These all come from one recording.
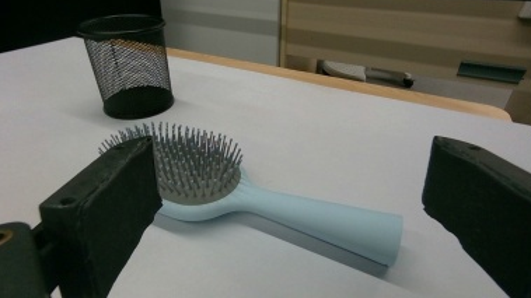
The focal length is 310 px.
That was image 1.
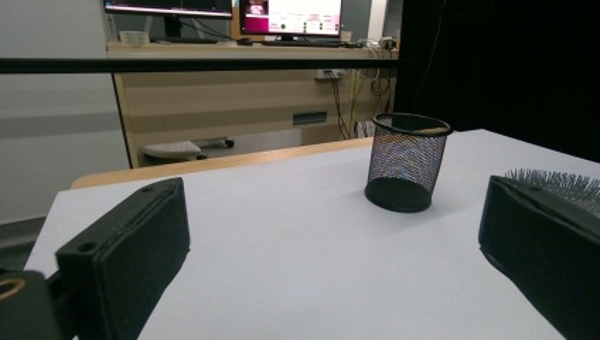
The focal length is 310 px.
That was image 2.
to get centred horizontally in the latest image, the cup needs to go left.
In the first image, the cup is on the left.
